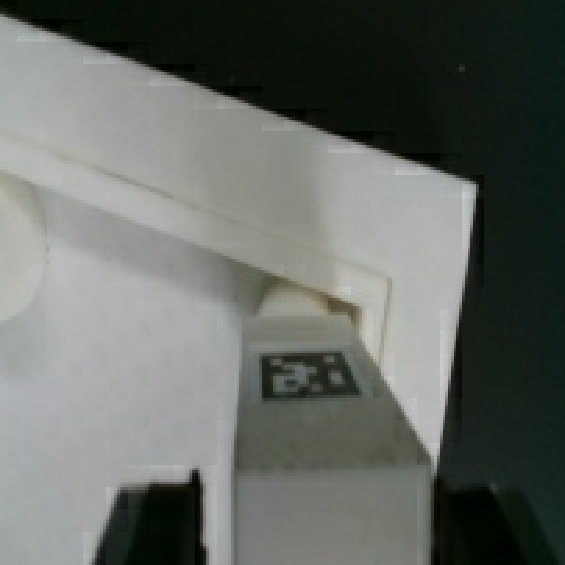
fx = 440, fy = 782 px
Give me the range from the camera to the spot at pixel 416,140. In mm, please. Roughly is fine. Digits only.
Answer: 154
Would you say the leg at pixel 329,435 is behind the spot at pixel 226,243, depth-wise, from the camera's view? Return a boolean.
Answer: False
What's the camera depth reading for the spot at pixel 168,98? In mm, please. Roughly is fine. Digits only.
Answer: 132
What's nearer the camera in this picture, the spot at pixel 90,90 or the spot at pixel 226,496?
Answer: spot at pixel 90,90
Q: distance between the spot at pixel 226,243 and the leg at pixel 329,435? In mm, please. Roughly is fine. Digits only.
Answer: 70
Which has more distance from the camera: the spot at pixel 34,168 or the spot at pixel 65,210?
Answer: spot at pixel 65,210
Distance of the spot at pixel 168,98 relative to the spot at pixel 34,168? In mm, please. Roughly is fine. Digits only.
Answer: 45
